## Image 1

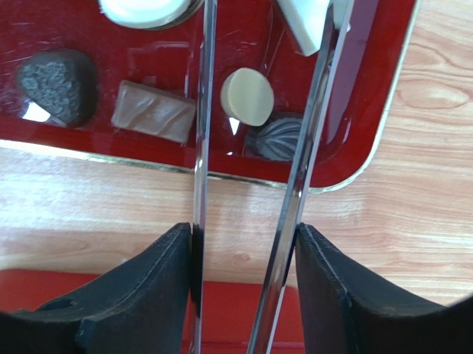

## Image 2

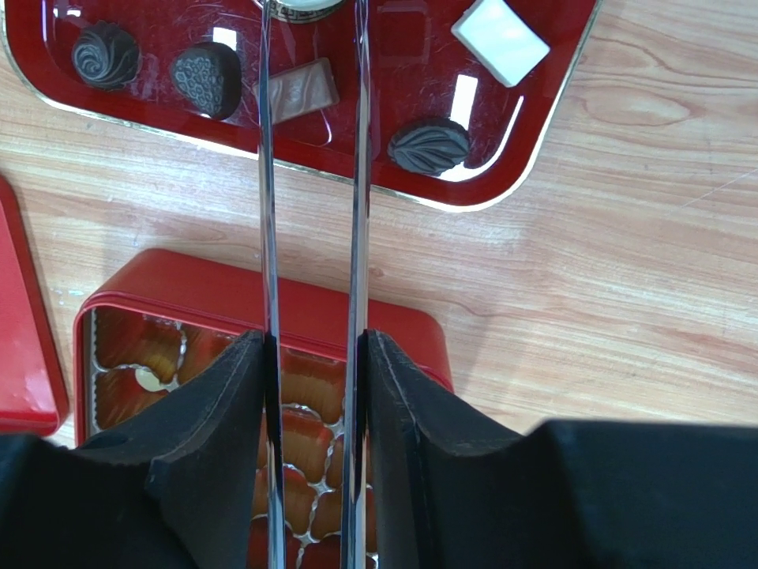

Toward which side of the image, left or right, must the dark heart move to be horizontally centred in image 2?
right
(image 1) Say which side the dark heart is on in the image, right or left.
left
